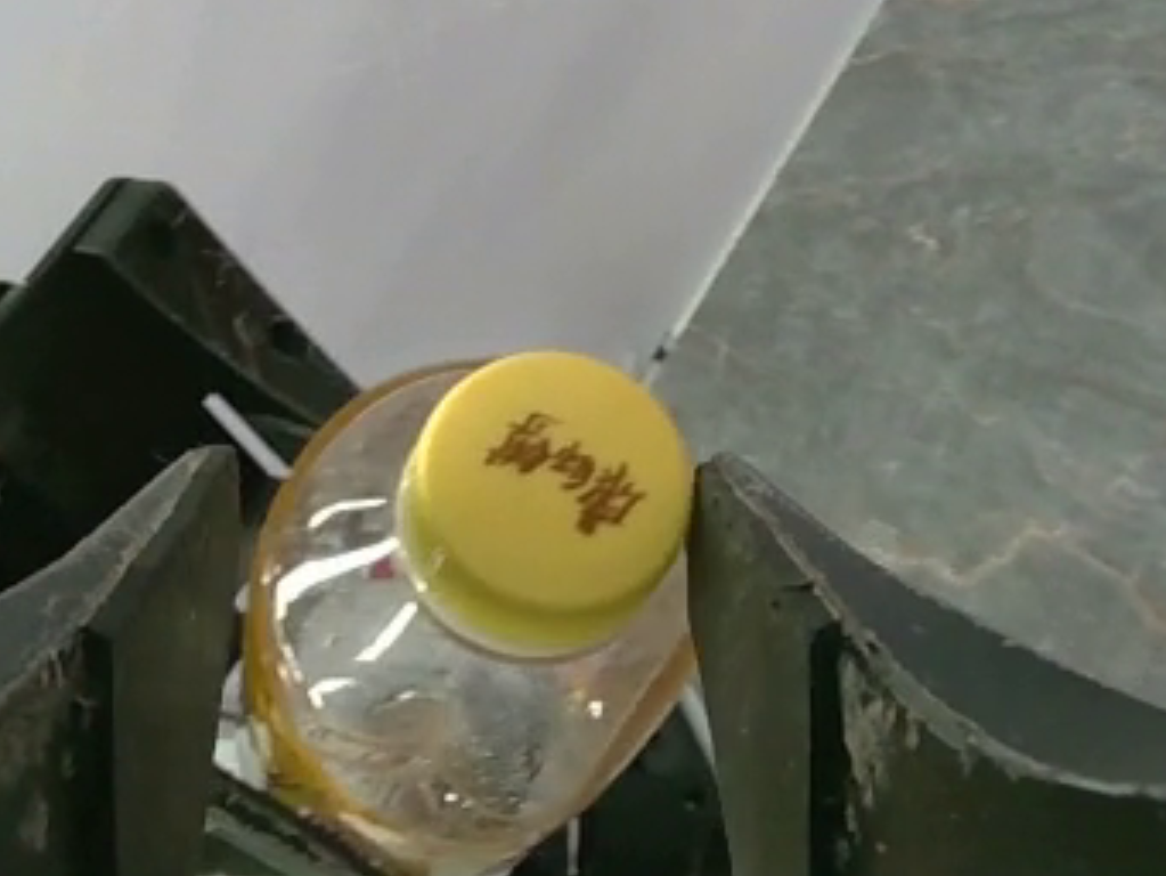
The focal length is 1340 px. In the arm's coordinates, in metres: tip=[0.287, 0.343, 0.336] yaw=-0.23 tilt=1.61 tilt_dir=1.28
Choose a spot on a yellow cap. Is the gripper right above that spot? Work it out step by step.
Yellow cap: at (548, 470)
Going straight down, the gripper lands at: (460, 481)
Gap right in the image ≈ 0.013 m
Gap up in the image ≈ -0.006 m
Image right, in the arm's axes = (cos(yaw), sin(yaw)) = (cos(-0.23), sin(-0.23)) = (0.974, -0.228)
Image up, in the arm's axes = (-sin(yaw), cos(yaw)) = (0.228, 0.974)
Move = gap right * image right + gap up * image up = 0.013 * (0.974, -0.228) + (-0.006) * (0.228, 0.974) = (0.011, -0.009) m
Goal = tip + move = (0.287, 0.343) + (0.011, -0.009) = (0.298, 0.334) m
Length of the move = sqrt(0.011^2 + (-0.009)^2) = 0.014 m
Lined up (within 0.02 m)? 0.014 < 0.02, so yes
